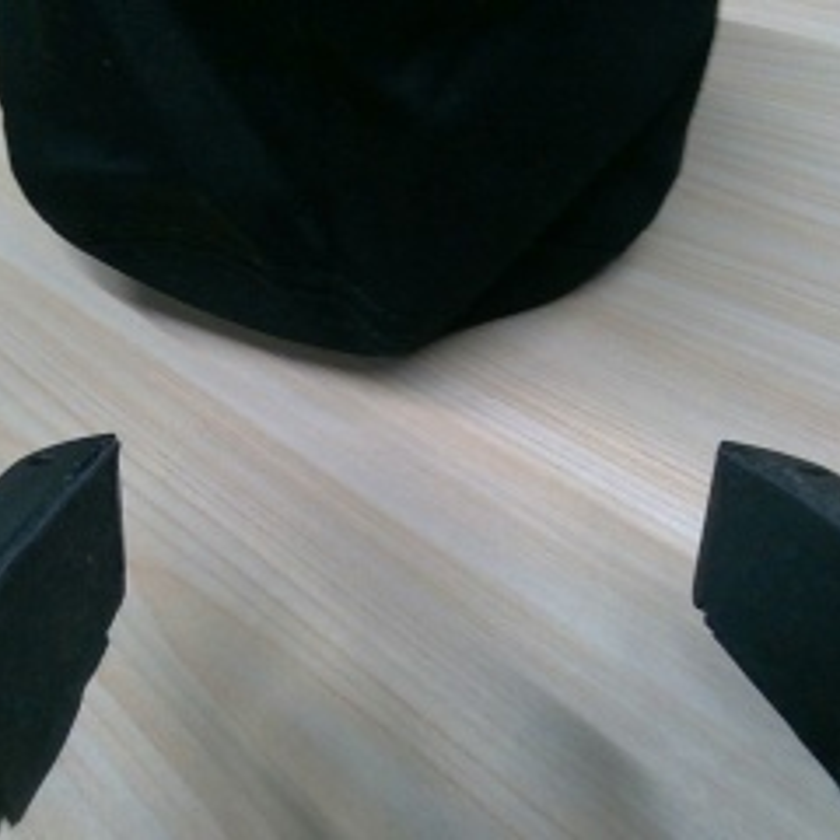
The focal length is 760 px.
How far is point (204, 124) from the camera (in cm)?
13.8
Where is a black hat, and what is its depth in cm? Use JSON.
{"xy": [365, 169], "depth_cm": 13.5}
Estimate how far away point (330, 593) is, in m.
0.135
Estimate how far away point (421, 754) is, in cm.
11.6
